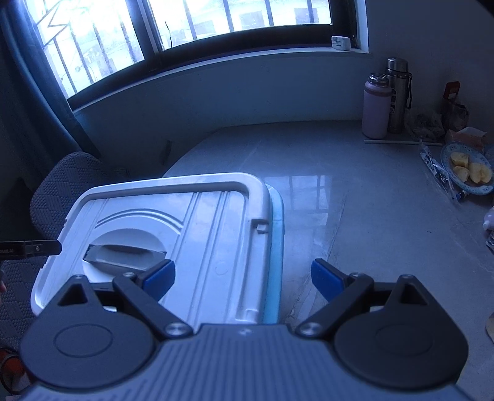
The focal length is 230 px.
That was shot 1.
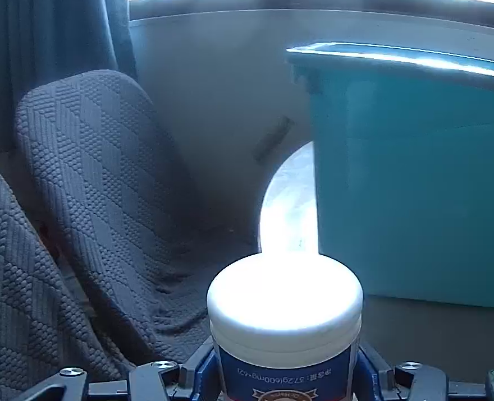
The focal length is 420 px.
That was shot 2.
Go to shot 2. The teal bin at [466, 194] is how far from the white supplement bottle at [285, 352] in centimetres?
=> 19.5 cm
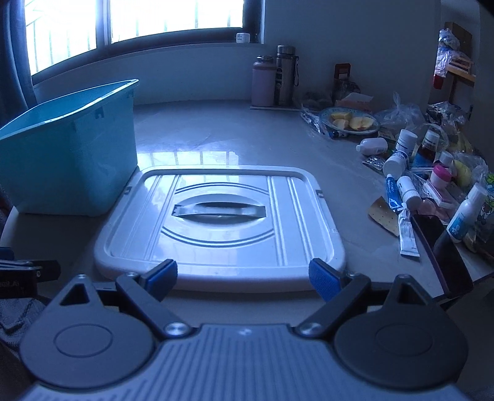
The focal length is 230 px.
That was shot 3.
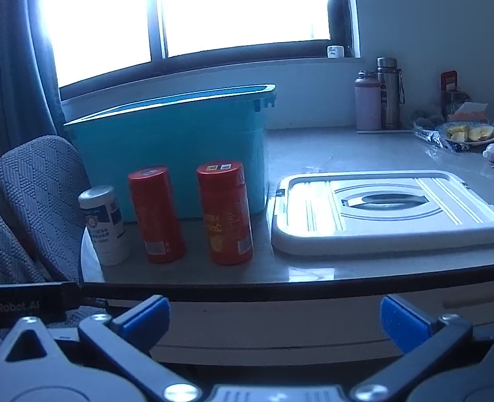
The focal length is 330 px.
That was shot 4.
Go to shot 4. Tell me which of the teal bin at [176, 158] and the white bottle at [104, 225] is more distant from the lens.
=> the teal bin
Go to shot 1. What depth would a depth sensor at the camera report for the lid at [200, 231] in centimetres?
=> 22.2 cm
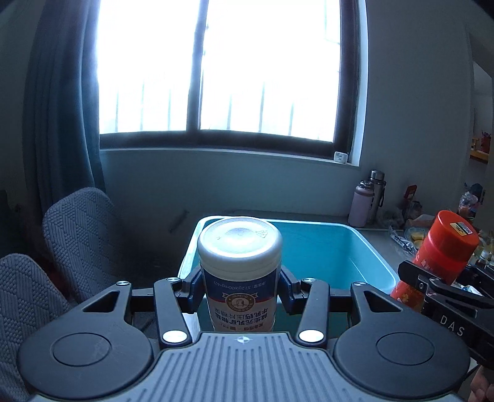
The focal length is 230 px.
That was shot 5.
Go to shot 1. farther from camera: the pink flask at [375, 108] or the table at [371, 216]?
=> the pink flask
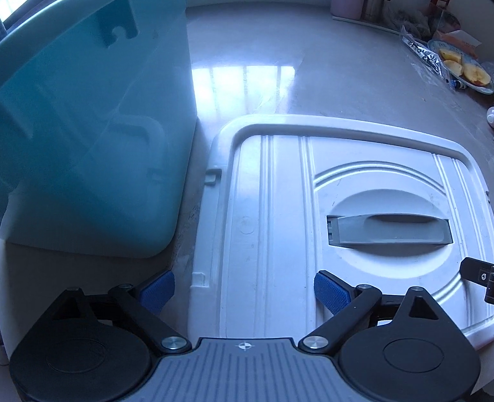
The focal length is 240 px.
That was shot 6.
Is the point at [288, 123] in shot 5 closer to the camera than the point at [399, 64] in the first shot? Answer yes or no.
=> no
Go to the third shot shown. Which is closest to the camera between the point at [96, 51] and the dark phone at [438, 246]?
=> the dark phone at [438, 246]
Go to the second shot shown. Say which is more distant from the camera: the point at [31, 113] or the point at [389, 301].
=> the point at [31, 113]
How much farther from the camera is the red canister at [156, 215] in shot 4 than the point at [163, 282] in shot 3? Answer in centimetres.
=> 25.1 cm
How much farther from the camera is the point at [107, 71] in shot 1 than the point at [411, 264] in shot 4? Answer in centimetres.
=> 45.8 cm
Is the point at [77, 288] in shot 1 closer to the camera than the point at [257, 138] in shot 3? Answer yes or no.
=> yes
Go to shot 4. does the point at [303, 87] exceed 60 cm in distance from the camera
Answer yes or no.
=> yes
